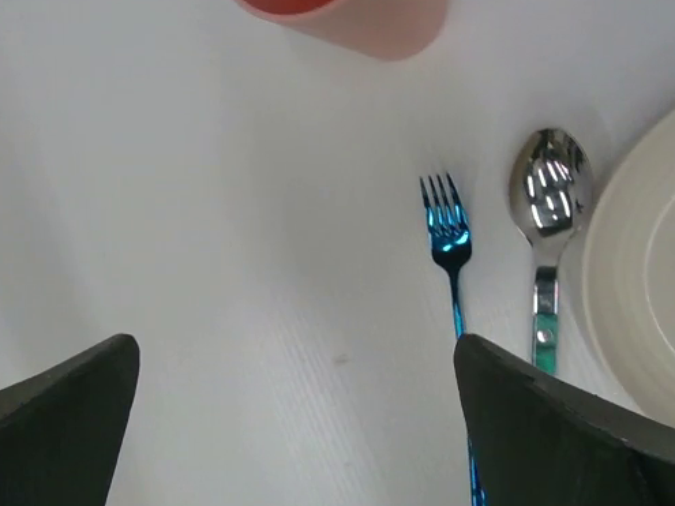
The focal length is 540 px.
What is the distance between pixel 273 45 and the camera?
1.151ft

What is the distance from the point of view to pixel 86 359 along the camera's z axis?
11.3cm

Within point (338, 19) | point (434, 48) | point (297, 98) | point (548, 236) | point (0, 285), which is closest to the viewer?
point (338, 19)

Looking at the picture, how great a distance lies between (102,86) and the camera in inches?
16.18

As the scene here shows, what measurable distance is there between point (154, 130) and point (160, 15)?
0.268 ft

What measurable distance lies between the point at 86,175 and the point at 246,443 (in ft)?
0.82

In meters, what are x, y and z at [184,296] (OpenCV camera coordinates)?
(-0.116, 0.033, 0.398)

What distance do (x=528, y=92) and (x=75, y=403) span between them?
0.27m

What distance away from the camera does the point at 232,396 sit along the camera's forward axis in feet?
1.28

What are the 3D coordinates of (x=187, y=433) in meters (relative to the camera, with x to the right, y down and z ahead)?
(-0.118, 0.142, 0.410)

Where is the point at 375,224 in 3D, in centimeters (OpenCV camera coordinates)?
(2.3, -1.8, 33.4)

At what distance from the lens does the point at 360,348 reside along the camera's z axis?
34.6cm

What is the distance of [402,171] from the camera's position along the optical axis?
0.33m

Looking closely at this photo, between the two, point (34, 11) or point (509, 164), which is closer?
point (509, 164)

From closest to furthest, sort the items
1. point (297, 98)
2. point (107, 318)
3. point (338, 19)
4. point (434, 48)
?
point (338, 19) < point (434, 48) < point (297, 98) < point (107, 318)

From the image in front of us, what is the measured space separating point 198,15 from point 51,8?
0.493ft

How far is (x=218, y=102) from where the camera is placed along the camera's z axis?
1.216 feet

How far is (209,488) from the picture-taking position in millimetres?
406

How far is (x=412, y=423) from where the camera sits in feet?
1.10

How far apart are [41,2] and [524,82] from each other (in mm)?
387

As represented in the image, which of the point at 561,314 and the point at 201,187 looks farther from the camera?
the point at 201,187

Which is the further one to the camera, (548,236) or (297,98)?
(297,98)

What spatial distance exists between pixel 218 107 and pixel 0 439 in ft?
1.06
